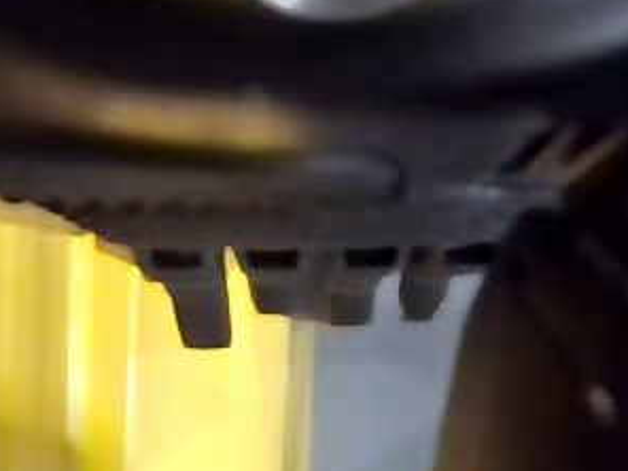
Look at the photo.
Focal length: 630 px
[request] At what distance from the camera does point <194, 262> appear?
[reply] Approximately 0.10 m.
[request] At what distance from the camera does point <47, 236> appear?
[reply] Approximately 0.12 m.
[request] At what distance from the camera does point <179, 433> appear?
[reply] Approximately 0.15 m.
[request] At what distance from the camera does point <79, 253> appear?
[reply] Approximately 0.12 m.
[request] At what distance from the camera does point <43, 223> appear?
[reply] Approximately 0.12 m.
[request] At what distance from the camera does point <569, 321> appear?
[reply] Approximately 0.05 m.
